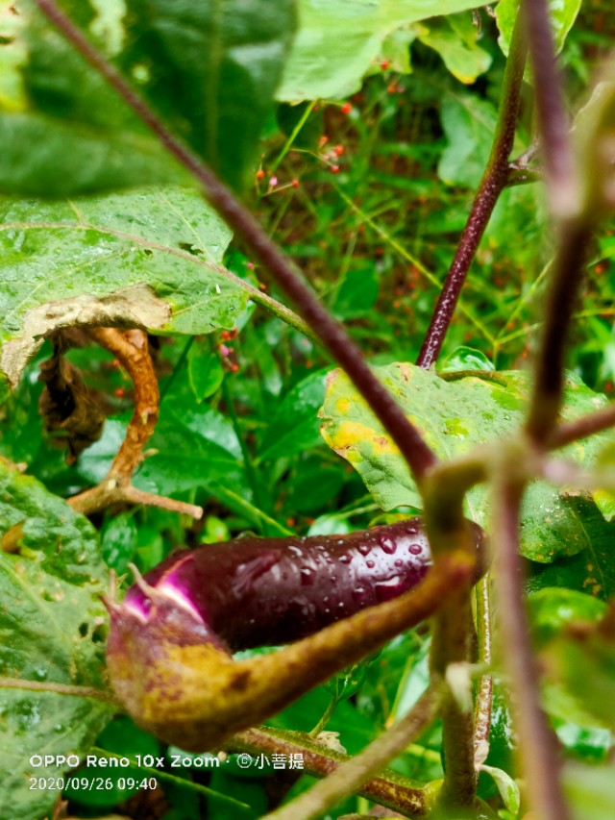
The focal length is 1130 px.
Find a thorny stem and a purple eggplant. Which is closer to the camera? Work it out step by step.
Thorny stem: pixel (479, 201), depth: about 53.1 cm
Purple eggplant: pixel (265, 613), depth: about 37.7 cm
Depths: 37.7 < 53.1
Closer: purple eggplant
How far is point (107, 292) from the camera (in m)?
0.467
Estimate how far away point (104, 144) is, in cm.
31.5
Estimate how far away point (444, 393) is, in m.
0.490
